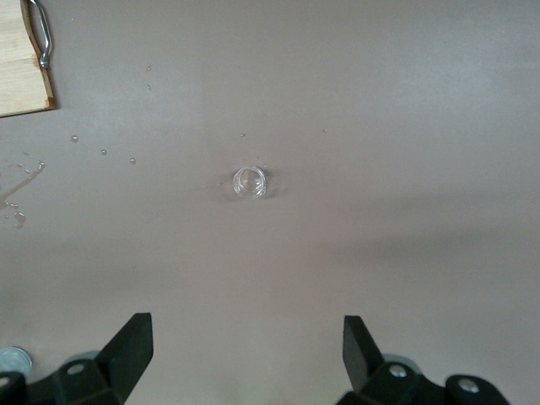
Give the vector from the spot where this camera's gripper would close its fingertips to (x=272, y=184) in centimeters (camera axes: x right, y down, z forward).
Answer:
(1.2, -9.3, 38.7)

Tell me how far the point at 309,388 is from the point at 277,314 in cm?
17.2

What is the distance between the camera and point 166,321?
0.605 m

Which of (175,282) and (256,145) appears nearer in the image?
(256,145)

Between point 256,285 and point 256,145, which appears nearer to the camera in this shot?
point 256,145

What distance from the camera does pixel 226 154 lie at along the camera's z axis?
0.540m

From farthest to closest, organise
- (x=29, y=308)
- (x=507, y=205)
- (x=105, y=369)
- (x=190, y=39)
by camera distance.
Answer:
1. (x=29, y=308)
2. (x=507, y=205)
3. (x=190, y=39)
4. (x=105, y=369)

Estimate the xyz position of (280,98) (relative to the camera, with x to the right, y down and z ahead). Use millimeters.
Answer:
(13, -169, 522)

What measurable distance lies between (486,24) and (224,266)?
0.573 metres

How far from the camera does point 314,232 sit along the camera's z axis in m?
0.567

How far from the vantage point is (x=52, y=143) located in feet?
1.768

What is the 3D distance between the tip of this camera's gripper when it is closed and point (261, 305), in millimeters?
450

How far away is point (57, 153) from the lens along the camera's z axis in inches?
21.33

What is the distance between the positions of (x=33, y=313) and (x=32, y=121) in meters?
0.351

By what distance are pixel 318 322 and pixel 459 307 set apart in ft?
0.852

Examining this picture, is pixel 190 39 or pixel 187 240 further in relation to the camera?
pixel 187 240

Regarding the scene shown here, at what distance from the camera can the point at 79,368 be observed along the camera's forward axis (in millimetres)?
109

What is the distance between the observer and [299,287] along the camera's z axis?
589 mm

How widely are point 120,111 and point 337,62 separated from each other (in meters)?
0.358

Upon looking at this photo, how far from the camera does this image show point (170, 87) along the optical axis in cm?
51.9

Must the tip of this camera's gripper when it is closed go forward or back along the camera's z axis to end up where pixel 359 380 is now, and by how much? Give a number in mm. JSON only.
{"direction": "back", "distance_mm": 38}

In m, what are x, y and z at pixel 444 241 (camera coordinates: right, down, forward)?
(0.301, 0.066, 0.569)

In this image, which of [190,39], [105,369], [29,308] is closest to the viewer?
[105,369]

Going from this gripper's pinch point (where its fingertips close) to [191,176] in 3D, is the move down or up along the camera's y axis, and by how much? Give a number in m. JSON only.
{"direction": "up", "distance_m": 0.105}

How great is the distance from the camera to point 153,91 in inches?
20.50

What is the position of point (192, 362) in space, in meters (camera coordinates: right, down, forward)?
(-0.152, 0.304, 0.622)

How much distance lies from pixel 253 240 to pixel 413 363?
38.9 cm
